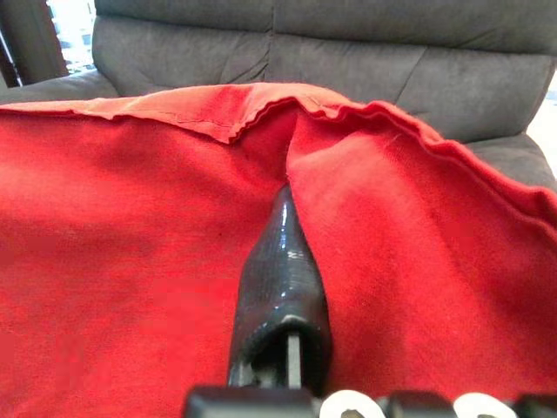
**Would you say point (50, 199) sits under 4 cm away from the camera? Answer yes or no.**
No.

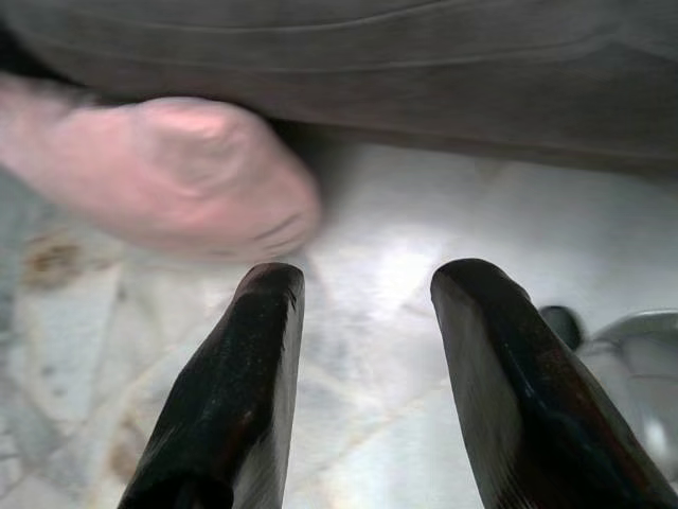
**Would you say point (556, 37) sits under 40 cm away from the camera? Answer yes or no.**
Yes.

